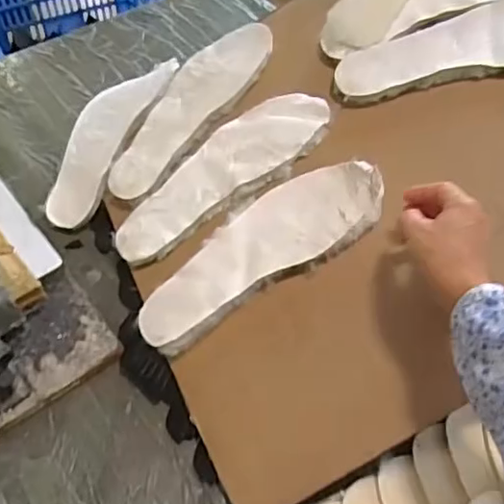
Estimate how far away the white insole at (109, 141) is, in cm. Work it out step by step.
Edges: (166, 61), (68, 231)
True span ≈ 24.4 cm
Apparent span = √((166 − 68)² + (231 − 61)²) = 196 px
Focal length ≈ 590 px
Depth = focal length × true span ÷ apparent span = 590 × 24.4 ÷ 196 = 73.4 cm
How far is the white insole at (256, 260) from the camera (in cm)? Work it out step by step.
Edges: (138, 328), (381, 174)
True span ≈ 29.2 cm
Apparent span = √((381 − 138)² + (328 − 174)²) = 288 px
Depth = focal length × true span ÷ apparent span = 590 × 29.2 ÷ 288 = 59.8 cm
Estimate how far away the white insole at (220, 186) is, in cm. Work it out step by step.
Edges: (114, 244), (328, 103)
True span ≈ 28.6 cm
Apparent span = √((328 − 114)² + (244 − 103)²) = 256 px
Depth = focal length × true span ÷ apparent span = 590 × 28.6 ÷ 256 = 65.9 cm
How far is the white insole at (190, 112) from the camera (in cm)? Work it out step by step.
Edges: (264, 24), (108, 191)
True span ≈ 27.7 cm
Apparent span = √((264 − 108)² + (191 − 24)²) = 229 px
Depth = focal length × true span ÷ apparent span = 590 × 27.7 ÷ 229 = 71.4 cm
